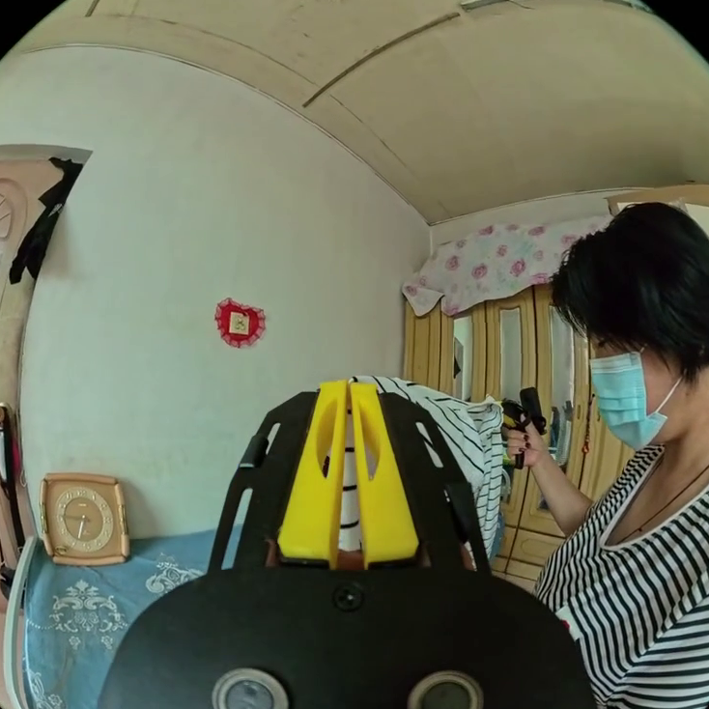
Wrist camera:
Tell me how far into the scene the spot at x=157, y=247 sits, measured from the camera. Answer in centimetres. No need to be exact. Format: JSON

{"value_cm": 128}

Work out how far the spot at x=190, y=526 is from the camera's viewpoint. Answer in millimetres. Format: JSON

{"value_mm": 1244}

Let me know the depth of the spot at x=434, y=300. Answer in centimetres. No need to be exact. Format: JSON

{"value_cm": 274}

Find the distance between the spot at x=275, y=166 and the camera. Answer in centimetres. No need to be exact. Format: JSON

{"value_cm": 188}

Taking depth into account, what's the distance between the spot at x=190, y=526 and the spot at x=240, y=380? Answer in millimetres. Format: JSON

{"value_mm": 991}

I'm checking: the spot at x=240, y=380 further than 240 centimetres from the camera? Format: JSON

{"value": false}

